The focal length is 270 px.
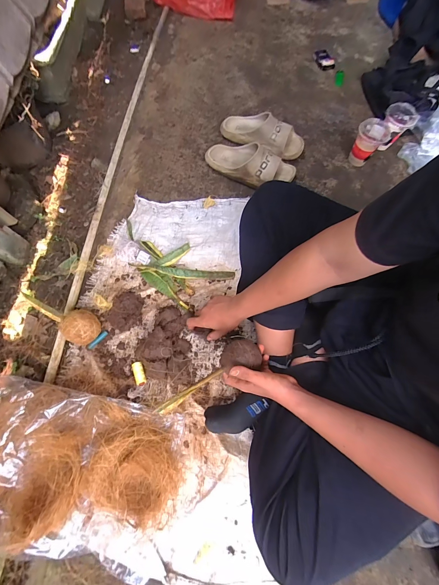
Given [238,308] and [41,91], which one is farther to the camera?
[41,91]

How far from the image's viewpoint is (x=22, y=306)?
0.728 meters

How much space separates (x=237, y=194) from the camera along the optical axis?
33.99 inches

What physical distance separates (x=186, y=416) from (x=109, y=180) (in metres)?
0.768

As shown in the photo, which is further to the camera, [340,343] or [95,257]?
[95,257]

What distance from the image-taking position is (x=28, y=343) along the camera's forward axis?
0.684 metres

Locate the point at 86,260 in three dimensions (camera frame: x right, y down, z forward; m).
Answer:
(-0.380, -0.091, 0.761)

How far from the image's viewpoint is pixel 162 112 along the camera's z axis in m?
1.015

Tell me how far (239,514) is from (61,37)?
4.688ft

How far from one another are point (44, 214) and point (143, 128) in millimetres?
472

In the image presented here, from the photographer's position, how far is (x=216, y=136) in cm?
96.2

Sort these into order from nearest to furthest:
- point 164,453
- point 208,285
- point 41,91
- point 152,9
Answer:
point 164,453
point 208,285
point 41,91
point 152,9

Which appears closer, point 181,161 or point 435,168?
point 435,168

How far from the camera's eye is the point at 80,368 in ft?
2.165

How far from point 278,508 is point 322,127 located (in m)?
1.175

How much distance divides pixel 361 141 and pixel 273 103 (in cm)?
39.1

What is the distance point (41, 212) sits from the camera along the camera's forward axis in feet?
2.642

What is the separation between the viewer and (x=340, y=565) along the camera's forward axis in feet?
1.194

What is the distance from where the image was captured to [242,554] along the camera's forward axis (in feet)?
1.726

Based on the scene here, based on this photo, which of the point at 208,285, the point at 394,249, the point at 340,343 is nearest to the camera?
the point at 394,249

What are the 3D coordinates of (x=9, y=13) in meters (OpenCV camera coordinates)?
(-0.457, -0.607, 0.579)

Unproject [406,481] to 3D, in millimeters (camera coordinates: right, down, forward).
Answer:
(238, 240, 338)

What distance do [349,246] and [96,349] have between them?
61.8cm
